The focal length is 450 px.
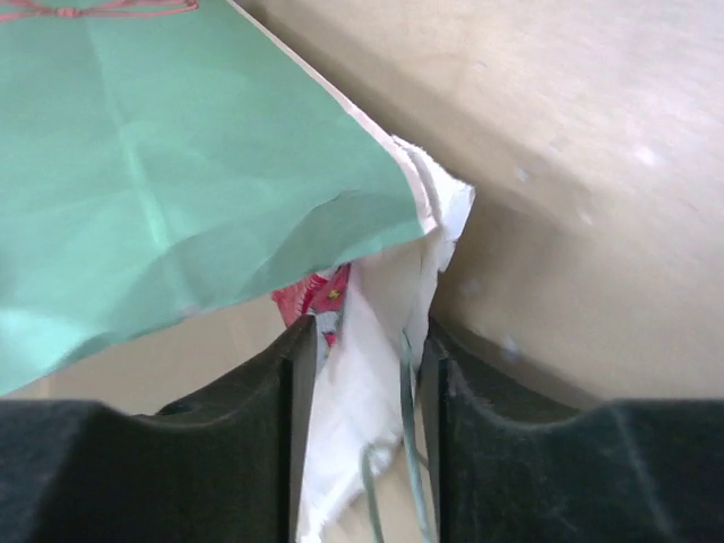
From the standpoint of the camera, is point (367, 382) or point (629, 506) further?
point (367, 382)

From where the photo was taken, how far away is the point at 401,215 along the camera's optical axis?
11.9 cm

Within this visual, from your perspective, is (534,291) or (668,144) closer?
(668,144)

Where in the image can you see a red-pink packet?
[320,296]

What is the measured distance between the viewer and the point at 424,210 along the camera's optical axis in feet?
0.40

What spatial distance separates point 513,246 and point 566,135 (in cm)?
3.1

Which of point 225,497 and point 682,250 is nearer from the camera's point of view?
point 225,497

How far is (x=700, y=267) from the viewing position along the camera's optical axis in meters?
0.08

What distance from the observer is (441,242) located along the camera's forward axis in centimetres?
12.7

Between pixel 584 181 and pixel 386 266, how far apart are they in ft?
0.22

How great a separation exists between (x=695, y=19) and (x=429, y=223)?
0.07 metres

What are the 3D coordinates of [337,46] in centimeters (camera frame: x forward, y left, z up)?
(17.3, 1.2, 9.0)

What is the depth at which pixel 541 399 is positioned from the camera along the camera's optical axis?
0.08 m

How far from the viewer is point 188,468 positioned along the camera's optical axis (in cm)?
5.1

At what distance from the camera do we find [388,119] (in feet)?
0.50

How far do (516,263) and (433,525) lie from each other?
0.11 m

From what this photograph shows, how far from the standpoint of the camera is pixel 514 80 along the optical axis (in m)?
0.11

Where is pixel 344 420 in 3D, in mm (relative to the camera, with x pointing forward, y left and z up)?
(191, 11, -61)
